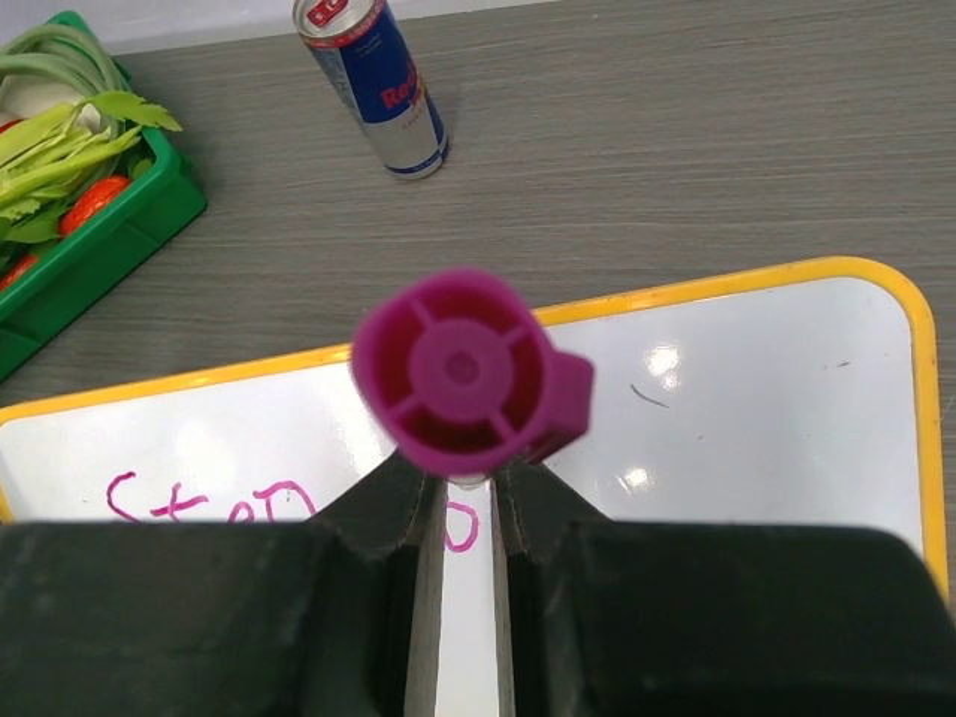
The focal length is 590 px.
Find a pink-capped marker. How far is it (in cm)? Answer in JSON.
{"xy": [459, 372], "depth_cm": 7.1}
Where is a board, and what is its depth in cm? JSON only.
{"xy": [768, 395], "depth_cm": 17.4}
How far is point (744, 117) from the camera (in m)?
0.378
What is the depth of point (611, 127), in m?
0.401
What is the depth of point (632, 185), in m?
0.383
